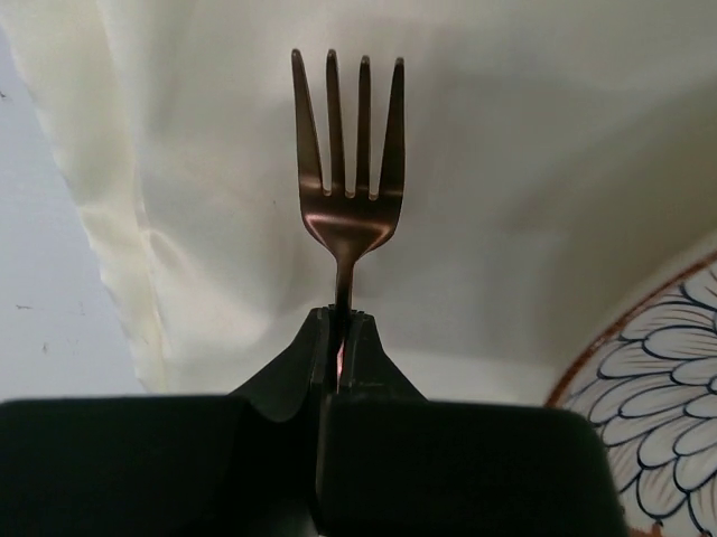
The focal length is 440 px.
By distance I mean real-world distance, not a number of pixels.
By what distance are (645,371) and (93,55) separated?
198mm

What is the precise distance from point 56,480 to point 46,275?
173 millimetres

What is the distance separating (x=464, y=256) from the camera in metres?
0.139

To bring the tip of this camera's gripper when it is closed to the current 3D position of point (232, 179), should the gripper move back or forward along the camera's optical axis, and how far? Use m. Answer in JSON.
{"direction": "back", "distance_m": 0.029}

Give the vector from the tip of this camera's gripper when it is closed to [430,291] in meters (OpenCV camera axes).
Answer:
(0.031, -0.010, 0.001)

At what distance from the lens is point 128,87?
112 mm

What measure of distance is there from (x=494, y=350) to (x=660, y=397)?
65mm

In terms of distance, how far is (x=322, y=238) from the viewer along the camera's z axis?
116mm

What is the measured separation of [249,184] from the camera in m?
0.121

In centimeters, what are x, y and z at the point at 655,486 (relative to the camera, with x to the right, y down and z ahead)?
(12.5, 9.0, 18.3)

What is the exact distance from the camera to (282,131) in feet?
0.361

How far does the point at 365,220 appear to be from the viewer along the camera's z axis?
0.373 ft

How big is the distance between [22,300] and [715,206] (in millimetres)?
246

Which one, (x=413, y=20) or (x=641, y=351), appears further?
(x=641, y=351)

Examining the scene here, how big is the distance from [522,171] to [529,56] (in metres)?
0.030

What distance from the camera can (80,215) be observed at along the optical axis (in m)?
0.149

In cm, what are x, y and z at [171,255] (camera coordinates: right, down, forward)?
(-6.2, -0.6, 14.6)

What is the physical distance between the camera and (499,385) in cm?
17.7

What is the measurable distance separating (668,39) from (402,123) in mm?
58

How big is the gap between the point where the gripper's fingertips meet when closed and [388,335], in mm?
25

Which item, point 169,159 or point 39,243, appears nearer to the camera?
point 169,159

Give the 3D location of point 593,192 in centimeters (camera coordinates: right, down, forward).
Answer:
(6.4, -2.2, 11.9)

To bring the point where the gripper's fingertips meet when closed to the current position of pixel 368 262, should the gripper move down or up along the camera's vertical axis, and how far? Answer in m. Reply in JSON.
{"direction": "up", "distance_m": 0.020}

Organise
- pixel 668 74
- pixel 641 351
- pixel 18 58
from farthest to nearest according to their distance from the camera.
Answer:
pixel 641 351, pixel 18 58, pixel 668 74

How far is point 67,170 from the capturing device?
138mm

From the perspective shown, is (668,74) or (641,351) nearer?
(668,74)

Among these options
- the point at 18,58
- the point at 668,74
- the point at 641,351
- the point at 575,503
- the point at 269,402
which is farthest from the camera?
the point at 641,351
